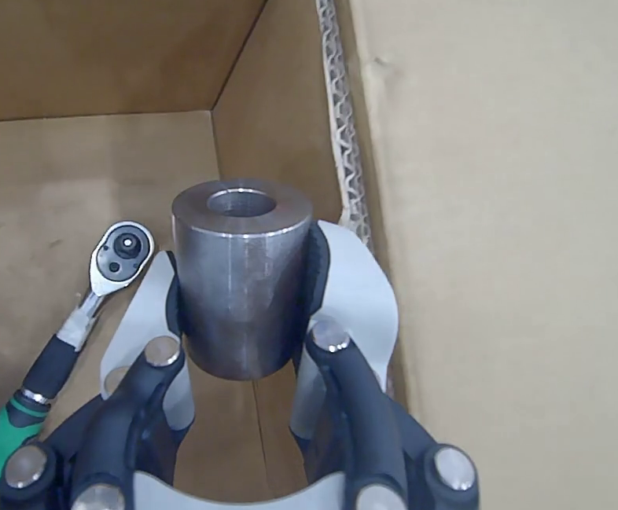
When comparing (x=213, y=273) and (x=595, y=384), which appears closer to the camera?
(x=213, y=273)

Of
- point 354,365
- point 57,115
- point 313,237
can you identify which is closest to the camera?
point 354,365

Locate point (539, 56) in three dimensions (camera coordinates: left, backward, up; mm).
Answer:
(-77, -129, 65)

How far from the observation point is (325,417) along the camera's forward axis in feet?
0.264

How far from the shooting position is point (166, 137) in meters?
0.234

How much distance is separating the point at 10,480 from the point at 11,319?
7.28 inches

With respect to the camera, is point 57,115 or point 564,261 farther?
point 57,115

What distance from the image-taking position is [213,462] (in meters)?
0.250

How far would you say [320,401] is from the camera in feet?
0.276

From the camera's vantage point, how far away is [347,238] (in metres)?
0.104

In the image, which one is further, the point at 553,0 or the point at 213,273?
the point at 553,0

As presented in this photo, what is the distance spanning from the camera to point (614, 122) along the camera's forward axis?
0.135 metres

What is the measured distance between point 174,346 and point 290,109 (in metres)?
0.108

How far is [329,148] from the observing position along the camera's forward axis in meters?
0.132

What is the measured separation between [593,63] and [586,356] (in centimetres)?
9.9

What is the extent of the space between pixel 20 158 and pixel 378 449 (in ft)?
0.792

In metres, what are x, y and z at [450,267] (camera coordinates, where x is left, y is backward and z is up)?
(-0.043, -0.124, -0.005)

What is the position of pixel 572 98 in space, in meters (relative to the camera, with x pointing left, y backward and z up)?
(-0.088, -0.132, 0.052)

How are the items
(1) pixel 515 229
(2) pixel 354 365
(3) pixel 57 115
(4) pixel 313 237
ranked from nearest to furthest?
(2) pixel 354 365 → (4) pixel 313 237 → (1) pixel 515 229 → (3) pixel 57 115

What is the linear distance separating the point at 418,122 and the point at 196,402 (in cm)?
21.6

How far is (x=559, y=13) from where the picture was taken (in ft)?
0.431

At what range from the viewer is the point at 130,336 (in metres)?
0.086
